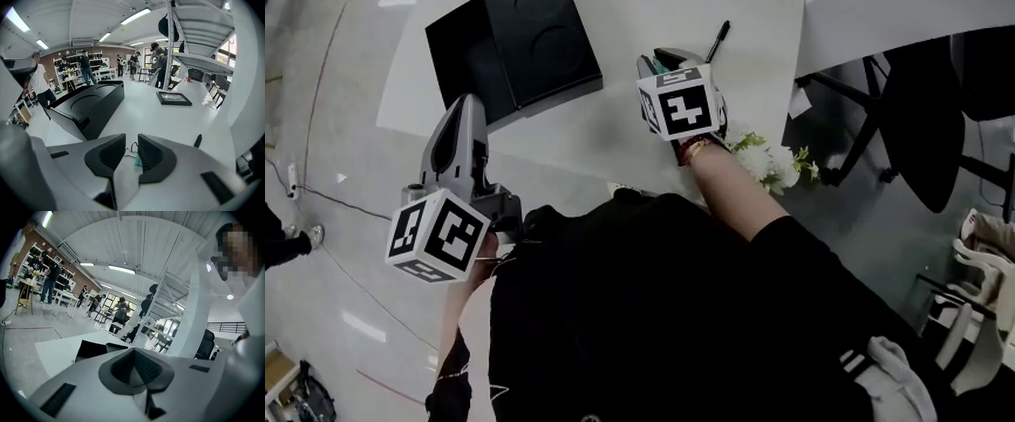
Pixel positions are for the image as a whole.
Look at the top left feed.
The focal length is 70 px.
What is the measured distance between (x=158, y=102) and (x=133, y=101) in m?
0.11

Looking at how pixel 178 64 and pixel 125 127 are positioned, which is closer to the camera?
pixel 125 127

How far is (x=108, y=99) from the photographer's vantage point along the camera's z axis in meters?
0.18

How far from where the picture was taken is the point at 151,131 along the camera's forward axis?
0.16m

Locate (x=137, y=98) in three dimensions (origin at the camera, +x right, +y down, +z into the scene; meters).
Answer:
(0.022, -0.032, 0.308)

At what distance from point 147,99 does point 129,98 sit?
0.09 meters

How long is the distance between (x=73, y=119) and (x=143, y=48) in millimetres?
6099

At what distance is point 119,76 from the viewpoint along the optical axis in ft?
15.35

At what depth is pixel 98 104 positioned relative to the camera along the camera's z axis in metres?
0.14

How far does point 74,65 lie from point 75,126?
4893 millimetres

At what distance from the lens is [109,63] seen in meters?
4.33

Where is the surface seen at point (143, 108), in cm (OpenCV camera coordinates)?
(4.1, 1.2, 24.2)

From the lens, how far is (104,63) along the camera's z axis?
12.322 ft

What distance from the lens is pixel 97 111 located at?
13.5cm

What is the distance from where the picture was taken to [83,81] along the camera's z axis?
3528 mm

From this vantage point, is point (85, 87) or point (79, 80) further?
point (79, 80)

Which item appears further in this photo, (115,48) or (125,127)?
(115,48)
